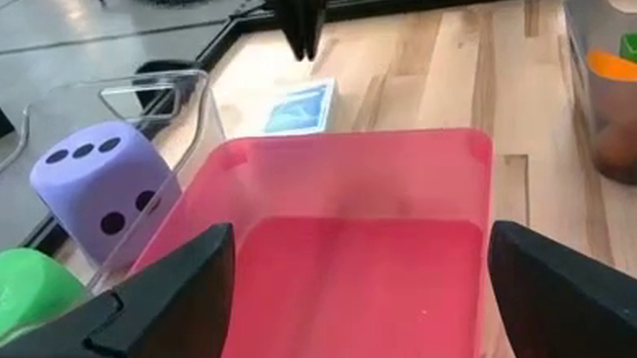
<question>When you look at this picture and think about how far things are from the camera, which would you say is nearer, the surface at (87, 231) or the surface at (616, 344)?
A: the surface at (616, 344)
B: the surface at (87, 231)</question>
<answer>A</answer>
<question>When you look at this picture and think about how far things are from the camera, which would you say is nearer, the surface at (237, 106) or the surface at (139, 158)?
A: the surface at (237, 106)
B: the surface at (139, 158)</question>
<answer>B</answer>
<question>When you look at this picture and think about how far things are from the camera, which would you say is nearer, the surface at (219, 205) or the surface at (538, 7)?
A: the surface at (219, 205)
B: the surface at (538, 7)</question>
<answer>A</answer>
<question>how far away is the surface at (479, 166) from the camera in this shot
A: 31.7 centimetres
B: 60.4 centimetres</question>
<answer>A</answer>
